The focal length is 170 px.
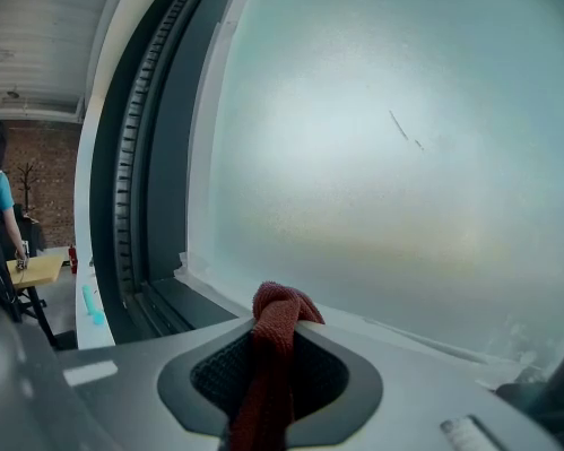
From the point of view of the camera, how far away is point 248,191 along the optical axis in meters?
0.150

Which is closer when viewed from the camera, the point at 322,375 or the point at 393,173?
the point at 322,375

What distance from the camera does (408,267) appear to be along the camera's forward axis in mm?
85

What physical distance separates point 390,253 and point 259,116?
15.1cm

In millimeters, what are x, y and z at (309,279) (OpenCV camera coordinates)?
(20, 39, 120)

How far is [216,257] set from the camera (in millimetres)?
178

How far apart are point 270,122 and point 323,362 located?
0.168 m

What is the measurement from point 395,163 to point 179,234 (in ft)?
0.773

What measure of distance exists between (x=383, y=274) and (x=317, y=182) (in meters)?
0.073

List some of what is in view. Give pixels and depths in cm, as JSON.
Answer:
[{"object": "cloth", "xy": [268, 389], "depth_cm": 7.2}]

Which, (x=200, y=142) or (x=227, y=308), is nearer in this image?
(x=227, y=308)

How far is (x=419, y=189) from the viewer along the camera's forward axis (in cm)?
8.2

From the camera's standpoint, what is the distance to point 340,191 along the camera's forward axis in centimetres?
10.7

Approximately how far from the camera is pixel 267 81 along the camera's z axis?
0.444 ft

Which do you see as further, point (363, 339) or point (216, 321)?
point (216, 321)

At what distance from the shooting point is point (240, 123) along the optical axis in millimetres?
154

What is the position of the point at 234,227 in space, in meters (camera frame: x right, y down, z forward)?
(-0.046, 0.002, 0.161)

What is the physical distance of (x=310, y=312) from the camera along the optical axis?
0.322ft
